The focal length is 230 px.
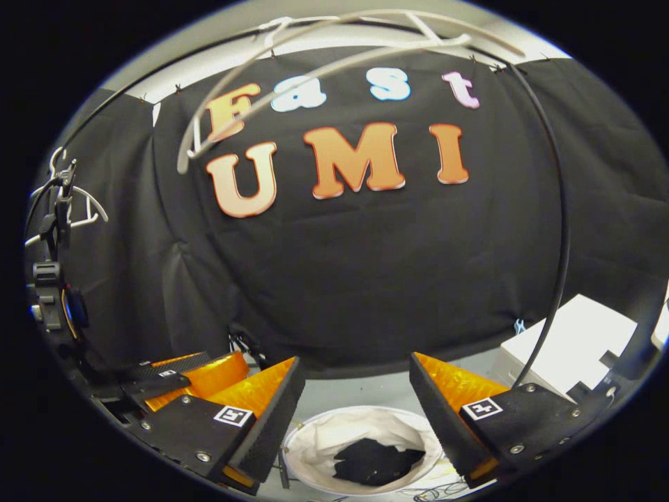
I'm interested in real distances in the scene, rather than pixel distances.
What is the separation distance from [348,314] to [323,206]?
57.6cm

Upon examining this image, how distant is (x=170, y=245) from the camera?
0.784 metres

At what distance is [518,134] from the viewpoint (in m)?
0.720

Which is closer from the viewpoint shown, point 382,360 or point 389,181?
point 389,181

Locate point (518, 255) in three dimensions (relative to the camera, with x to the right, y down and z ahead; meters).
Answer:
(0.980, 0.021, 0.900)

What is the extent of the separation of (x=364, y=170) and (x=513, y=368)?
3.134 feet

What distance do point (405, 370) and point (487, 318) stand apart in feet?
1.982

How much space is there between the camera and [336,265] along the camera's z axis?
93.5 centimetres

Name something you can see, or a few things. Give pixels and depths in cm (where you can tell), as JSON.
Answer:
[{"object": "bare white hanger", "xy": [343, 63]}, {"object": "black cable", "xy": [565, 230]}, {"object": "black cloth wall", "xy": [377, 271], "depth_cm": 95.0}, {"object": "white cabinet", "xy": [564, 344]}]

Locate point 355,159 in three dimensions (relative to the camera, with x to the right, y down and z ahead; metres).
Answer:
(0.077, -0.403, 0.795)

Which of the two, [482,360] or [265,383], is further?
[482,360]

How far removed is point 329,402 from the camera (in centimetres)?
89.2

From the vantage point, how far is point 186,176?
2.601 feet

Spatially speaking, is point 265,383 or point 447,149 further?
point 447,149

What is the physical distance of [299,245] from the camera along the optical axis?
35.33 inches

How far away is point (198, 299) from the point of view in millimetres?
875

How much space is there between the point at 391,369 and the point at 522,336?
818mm

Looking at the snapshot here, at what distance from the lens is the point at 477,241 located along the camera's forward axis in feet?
2.939
